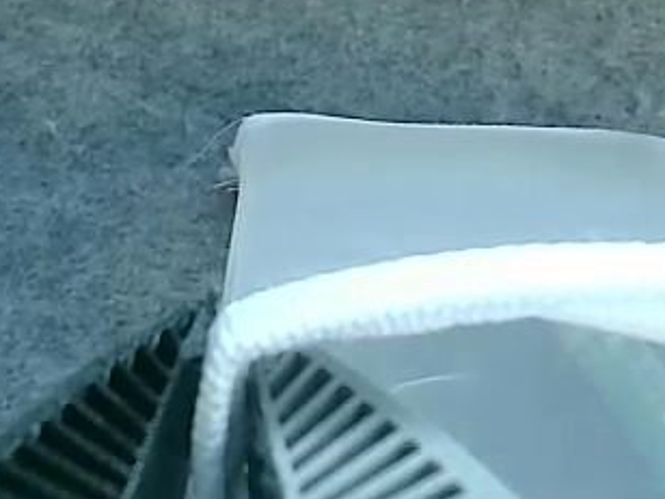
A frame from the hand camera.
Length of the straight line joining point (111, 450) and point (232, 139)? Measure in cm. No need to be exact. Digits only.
21
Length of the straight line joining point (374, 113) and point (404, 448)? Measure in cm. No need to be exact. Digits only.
22
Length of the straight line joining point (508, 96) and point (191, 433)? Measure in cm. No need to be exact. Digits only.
22
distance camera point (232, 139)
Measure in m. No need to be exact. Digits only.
0.31
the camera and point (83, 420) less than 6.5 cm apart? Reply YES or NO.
NO
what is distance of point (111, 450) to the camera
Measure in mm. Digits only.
106
